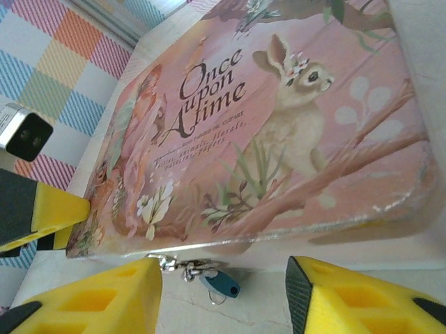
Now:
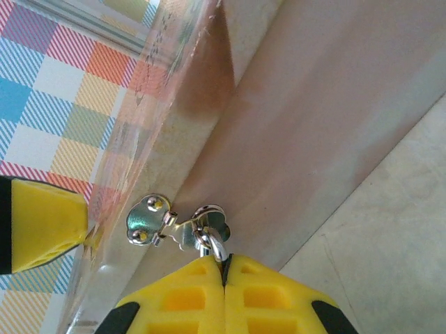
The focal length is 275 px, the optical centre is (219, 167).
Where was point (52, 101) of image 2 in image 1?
[11, 61]
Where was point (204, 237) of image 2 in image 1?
moved
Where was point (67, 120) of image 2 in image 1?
[25, 85]
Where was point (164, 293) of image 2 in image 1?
on the gripper
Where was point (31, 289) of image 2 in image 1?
out of view
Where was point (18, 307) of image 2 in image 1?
out of view
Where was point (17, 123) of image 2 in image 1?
out of view
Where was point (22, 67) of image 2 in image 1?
out of view
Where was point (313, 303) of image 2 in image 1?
on the gripper
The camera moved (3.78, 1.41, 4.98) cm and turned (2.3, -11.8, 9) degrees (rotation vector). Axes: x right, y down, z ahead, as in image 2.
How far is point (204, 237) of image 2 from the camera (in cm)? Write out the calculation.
In image 1: it moved, so can't triangulate
Depth by eye ≈ 9.6 cm
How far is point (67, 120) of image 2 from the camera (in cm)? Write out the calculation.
In image 1: (25, 85)
Lens distortion: small
Corrected for the turn = (25, 85) rotated by (-2.3, 11.8, -9) degrees = (93, 129)
Disparity in x = 93 - 67 = 26 px
Pixels from centre = 93 - 219 = -126 px
Depth = (focal length * move right - pixels from centre * move ahead) / disparity = (275 * 3.78 - (-126) * 4.98) / 26 = (1039.5 - (-627.48)) / 26 = 1666.98 / 26 = 64.1 cm
